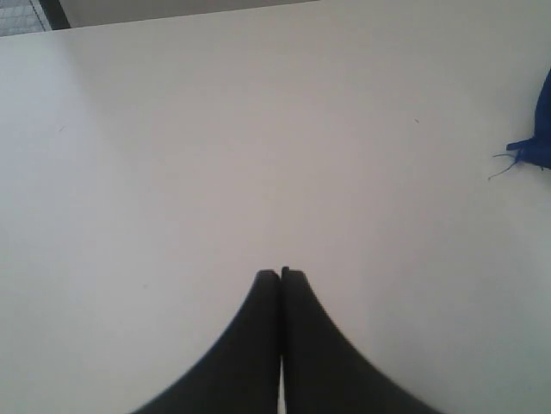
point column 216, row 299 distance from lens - 269 mm
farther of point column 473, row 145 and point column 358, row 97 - point column 358, row 97
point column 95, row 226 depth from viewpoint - 331 mm
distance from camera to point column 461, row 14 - 566 mm
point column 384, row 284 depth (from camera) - 268 mm
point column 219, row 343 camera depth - 80 mm
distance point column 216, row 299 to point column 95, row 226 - 126 mm
